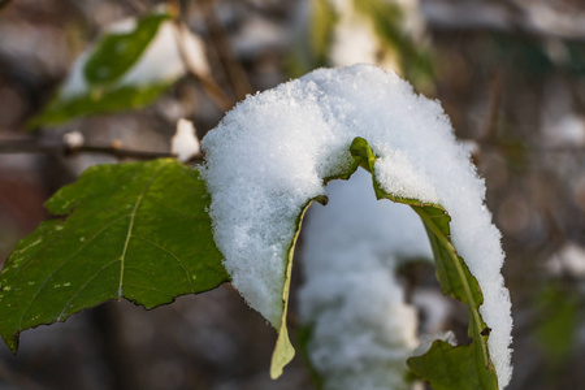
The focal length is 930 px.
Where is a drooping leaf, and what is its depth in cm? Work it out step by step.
Position in the image: (284, 338)
Endpoints: (277, 377), (307, 203)
Size in pixels = √((307 − 277)² + (377 − 203)²) = 177 px
Actual size ≈ 4.5 cm
Depth = focal length × actual size / size in pixels = 930 × 4.5 / 177 = 23.6 cm
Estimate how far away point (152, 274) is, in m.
0.257
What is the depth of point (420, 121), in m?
0.267
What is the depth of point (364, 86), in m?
0.271
